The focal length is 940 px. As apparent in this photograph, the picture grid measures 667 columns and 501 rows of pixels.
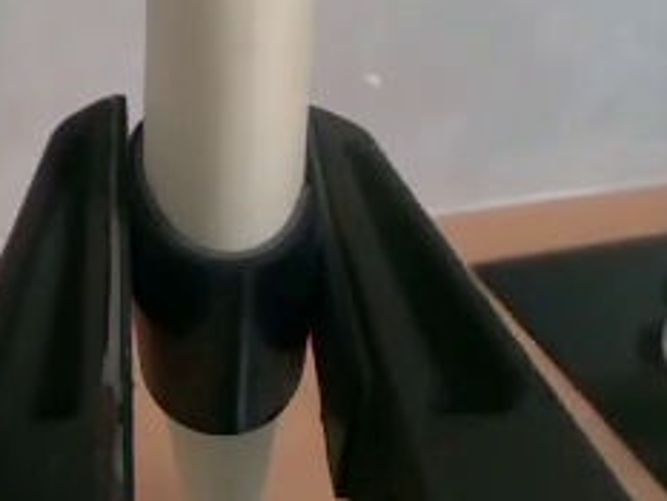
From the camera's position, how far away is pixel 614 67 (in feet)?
2.533

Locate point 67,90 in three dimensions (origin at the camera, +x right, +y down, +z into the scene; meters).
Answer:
(-0.166, -0.100, 0.560)

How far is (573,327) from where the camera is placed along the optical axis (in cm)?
70.7

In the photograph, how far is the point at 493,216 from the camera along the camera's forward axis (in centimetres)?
81.0

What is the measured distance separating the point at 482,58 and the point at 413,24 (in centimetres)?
7.3

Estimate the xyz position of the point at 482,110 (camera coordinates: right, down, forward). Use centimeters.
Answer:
(10.8, -10.7, 73.7)

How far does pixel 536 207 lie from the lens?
32.94 inches

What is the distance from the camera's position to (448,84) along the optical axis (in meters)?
0.702

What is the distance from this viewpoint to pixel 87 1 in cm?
52.9

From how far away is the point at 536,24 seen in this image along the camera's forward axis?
703mm

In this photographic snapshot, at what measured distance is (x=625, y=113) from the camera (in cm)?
81.7

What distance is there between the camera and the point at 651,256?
0.815 meters

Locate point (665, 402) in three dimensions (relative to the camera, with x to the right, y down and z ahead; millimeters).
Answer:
(206, 96, 660)
